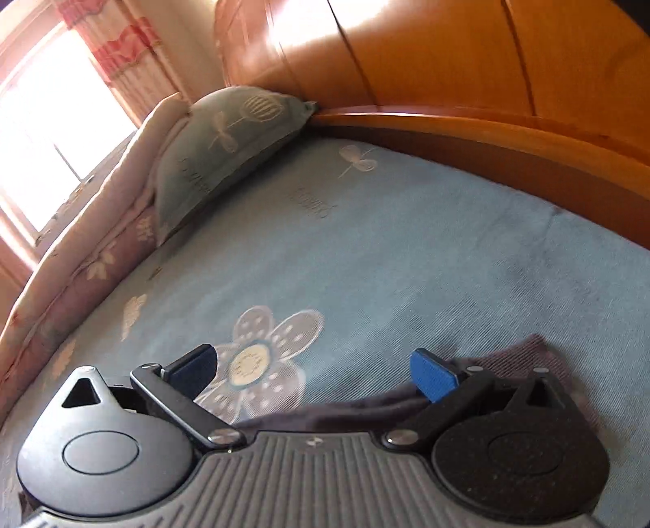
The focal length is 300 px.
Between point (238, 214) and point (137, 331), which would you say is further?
point (238, 214)

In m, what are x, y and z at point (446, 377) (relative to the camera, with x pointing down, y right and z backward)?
(0.035, 0.046, -0.095)

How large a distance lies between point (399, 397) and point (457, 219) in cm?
17.6

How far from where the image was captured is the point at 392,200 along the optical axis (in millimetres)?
322

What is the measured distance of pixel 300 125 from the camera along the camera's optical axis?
0.57 meters

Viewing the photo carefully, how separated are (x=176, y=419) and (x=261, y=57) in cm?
83.3

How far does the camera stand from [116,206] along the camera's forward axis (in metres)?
0.66

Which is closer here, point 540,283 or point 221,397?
point 540,283

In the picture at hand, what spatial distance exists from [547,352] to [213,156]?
24.38 inches

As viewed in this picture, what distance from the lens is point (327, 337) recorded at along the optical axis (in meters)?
0.24

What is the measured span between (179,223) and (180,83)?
1789 millimetres

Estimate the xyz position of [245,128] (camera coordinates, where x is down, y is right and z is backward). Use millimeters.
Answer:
(-308, -141, -559)

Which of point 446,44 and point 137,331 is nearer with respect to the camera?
point 446,44

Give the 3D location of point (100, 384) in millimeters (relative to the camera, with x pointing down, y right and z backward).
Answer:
(32, -63, -69)

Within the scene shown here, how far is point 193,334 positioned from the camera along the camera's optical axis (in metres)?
0.34

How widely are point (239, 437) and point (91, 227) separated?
85.2cm

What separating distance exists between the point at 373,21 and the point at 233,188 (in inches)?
19.17

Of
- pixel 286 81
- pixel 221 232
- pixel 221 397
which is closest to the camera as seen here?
pixel 221 397

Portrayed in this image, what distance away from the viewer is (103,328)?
54.6 cm

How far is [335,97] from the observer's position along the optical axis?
1.519 ft

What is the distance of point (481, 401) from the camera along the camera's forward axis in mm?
71

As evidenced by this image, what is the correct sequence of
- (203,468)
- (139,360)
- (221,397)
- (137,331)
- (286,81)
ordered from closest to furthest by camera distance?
1. (203,468)
2. (221,397)
3. (139,360)
4. (137,331)
5. (286,81)

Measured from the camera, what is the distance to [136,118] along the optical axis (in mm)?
1650
